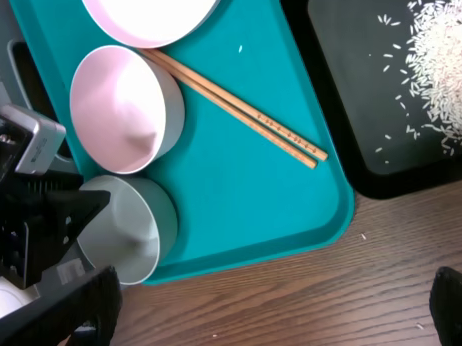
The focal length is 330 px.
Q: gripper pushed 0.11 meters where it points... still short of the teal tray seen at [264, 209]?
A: Yep.
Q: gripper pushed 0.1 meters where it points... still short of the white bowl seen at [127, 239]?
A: Yep.
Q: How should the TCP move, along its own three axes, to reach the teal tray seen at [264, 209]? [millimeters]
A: Left: 11 millimeters, down: 102 millimeters, forward: 201 millimeters.
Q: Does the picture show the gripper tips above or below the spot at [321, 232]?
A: Below.
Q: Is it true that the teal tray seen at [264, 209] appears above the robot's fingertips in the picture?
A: Yep.
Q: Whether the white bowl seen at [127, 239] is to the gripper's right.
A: Nope.
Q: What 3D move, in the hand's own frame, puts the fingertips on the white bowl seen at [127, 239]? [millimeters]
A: Left: 177 millimeters, down: 171 millimeters, forward: 241 millimeters.
